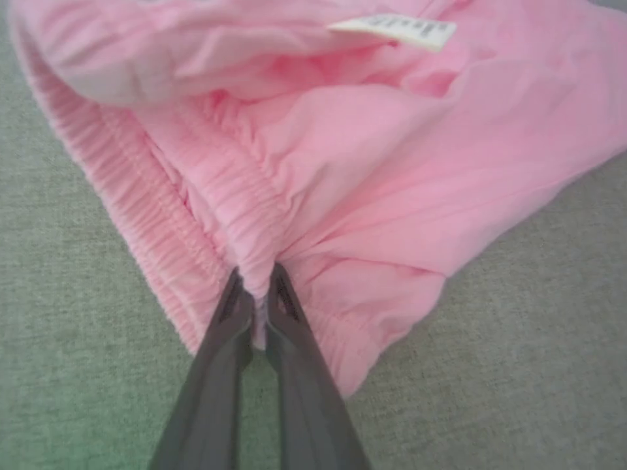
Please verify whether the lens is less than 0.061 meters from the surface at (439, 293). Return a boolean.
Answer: false
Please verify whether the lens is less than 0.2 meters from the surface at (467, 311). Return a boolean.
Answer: true
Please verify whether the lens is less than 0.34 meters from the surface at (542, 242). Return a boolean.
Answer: true
